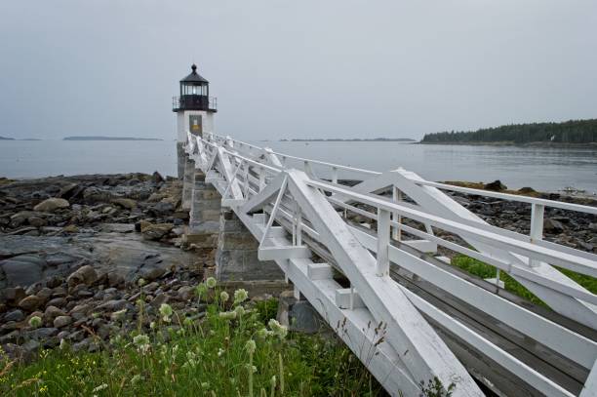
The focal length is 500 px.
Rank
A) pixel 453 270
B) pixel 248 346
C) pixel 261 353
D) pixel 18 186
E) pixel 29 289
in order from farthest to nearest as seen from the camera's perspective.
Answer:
pixel 18 186, pixel 29 289, pixel 453 270, pixel 261 353, pixel 248 346

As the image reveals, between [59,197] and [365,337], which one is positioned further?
[59,197]

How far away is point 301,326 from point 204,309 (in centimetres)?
398

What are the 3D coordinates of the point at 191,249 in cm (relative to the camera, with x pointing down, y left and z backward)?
(149, 313, -1464)

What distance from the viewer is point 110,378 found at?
9.51 feet

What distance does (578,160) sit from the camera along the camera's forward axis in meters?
73.1

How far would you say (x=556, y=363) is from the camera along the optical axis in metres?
2.98

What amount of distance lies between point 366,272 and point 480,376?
42.3 inches

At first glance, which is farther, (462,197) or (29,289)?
(462,197)

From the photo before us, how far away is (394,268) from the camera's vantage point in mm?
5094

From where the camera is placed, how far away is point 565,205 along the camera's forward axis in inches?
140

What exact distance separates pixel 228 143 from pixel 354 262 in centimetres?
1613

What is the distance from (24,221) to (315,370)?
18.8 meters

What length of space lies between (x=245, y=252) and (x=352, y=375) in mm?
5831

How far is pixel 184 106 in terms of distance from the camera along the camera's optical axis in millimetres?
36875

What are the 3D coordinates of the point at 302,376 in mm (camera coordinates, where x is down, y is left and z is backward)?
(1173, -29, -3295)

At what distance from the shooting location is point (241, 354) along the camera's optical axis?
326 centimetres

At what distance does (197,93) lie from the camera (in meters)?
37.3

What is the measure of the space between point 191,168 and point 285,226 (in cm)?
2045

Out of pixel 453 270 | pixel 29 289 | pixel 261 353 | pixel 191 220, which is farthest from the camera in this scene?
pixel 191 220

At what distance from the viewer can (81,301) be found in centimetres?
1009

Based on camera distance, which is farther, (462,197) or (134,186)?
(134,186)

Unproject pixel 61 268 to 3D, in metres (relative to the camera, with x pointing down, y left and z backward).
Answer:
(1.82, 6.13, -12.94)
